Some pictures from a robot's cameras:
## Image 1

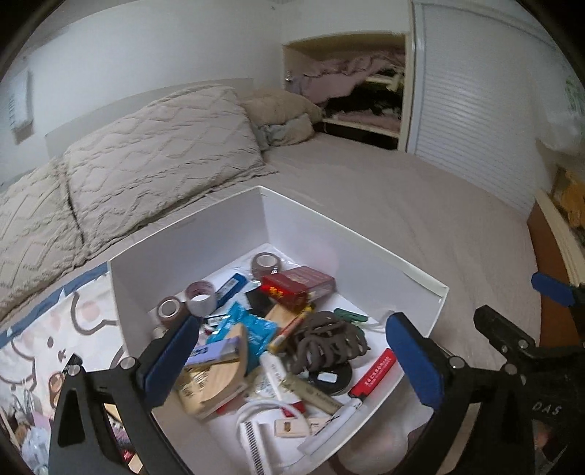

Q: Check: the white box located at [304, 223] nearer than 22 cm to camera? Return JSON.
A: {"value": false}
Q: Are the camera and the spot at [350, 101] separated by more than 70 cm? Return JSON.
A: {"value": true}
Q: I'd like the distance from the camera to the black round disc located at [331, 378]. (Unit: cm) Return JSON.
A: {"value_cm": 21.1}
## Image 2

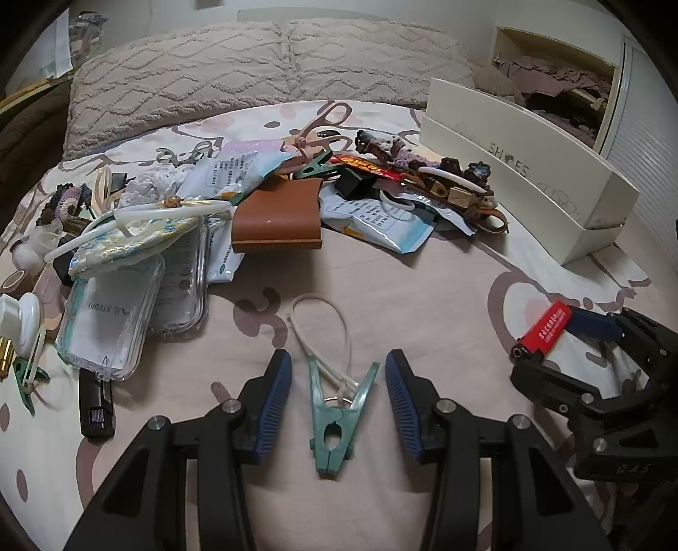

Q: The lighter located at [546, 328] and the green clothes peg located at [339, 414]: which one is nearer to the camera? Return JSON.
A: {"value": "green clothes peg"}
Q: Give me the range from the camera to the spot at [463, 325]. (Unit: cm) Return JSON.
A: {"value_cm": 13.6}
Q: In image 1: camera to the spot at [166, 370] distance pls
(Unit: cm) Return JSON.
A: {"value_cm": 7.1}
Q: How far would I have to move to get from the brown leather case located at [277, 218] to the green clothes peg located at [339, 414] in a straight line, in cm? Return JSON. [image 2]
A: {"value_cm": 9.5}
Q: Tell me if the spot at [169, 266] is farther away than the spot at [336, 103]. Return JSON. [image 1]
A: {"value": false}
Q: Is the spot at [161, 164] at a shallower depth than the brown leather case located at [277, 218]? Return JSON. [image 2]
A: {"value": false}
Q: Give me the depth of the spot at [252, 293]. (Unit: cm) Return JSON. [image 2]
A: {"value_cm": 13.9}
